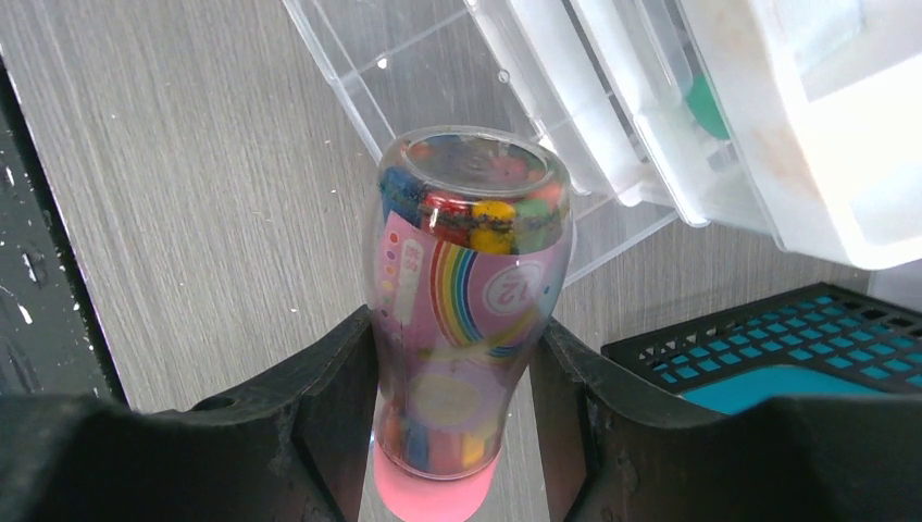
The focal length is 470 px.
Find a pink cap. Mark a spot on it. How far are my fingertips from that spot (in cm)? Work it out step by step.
Where the fingertips would meet: pixel (453, 315), depth ~ 14.9 cm
Pink cap: pixel (424, 500), depth ~ 14.8 cm
Ahead = object depth - fingertip depth = 14.8 - 14.9 = -0.1 cm
Right of the fingertips ~ -0.9 cm
Down from the fingertips ~ 5.8 cm
Distance = sqrt(ahead**2 + right**2 + down**2) = sqrt((-0.1)**2 + (-0.9)**2 + 5.8**2) = 5.9 cm
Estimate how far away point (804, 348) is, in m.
0.392
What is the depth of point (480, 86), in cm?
34.5
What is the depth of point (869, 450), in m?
0.031
